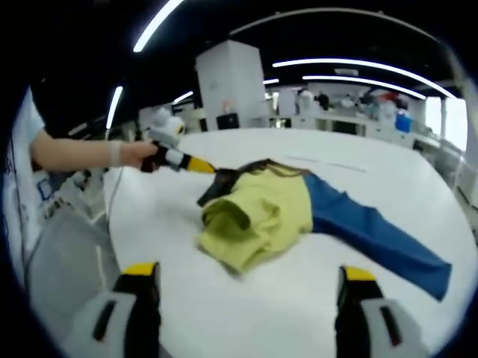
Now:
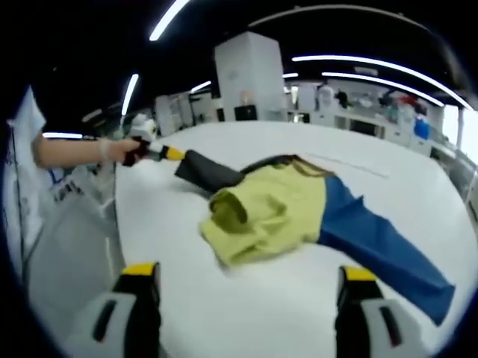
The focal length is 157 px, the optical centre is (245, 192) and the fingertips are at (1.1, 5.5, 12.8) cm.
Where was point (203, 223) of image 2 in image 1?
[199, 236]
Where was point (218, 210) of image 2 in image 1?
[213, 221]
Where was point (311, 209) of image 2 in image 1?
[300, 207]
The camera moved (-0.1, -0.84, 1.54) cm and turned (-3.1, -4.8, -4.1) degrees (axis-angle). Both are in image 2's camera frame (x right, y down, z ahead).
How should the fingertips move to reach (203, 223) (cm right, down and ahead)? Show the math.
Same point in image 1: (199, 236)
Lens distortion: small
With the camera's turn undone = (199, 236) rotated by (3.1, 4.8, 4.1) degrees = (211, 223)
Shift in x = 211 - 203 = 8 px, too small to triangulate
Depth: about 26.0 cm
Right of the camera: about -7.3 cm
Down from the camera: about 5.4 cm
From the fingertips = (right, down, depth) - fingertips = (-7.3, 5.4, 26.0) - (1.1, 5.5, 12.8) = (-8.4, -0.1, 13.2) cm
Between the fingers? no
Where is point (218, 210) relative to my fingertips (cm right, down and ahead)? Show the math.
Same point in image 1: (213, 221)
Lens distortion: small
With the camera's turn undone = (213, 221) rotated by (3.1, 4.8, 4.1) degrees = (225, 210)
Shift in x = 225 - 218 = 7 px, too small to triangulate
Depth: about 25.2 cm
Right of the camera: about -4.5 cm
Down from the camera: about 3.0 cm
From the fingertips = (right, down, depth) - fingertips = (-4.5, 3.0, 25.2) - (1.1, 5.5, 12.8) = (-5.6, -2.5, 12.4) cm
Between the fingers? no
